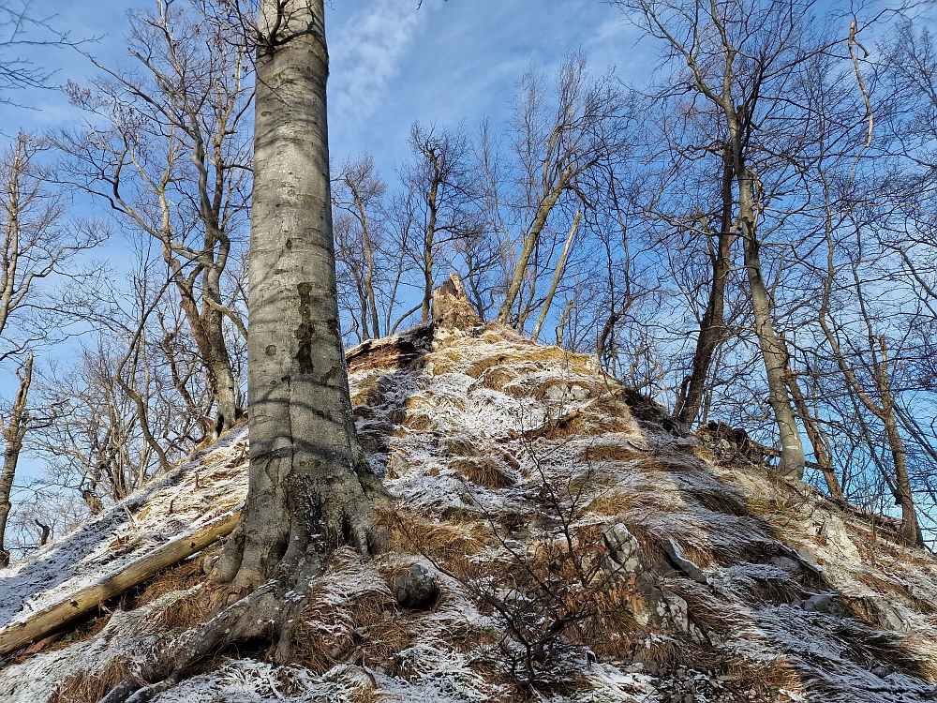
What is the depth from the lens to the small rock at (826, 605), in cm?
241.6
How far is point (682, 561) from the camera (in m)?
2.594
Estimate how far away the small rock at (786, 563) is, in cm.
281.6
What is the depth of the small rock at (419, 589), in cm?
223.0
